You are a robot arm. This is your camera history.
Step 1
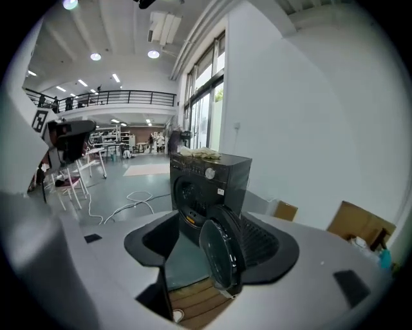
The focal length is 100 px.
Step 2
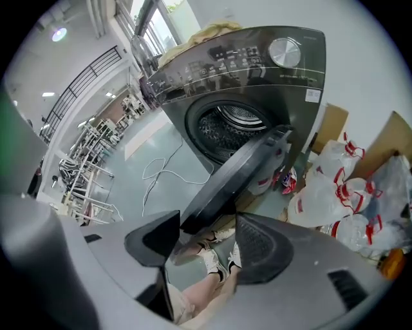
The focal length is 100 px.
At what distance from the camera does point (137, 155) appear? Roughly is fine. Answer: 71 inches.
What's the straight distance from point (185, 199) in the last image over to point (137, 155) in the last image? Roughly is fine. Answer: 65 inches.
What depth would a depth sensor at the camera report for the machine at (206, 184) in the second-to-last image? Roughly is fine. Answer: 24 inches.
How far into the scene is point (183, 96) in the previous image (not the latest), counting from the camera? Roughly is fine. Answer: 172 inches.
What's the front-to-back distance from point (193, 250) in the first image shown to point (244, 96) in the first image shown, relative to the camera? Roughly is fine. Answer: 16 inches.
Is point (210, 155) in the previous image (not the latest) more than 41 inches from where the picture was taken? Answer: No.
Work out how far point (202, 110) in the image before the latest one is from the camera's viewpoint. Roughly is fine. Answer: 116 inches.
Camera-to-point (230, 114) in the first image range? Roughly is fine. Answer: 57 inches.
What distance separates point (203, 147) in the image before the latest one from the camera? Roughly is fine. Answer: 28 inches.
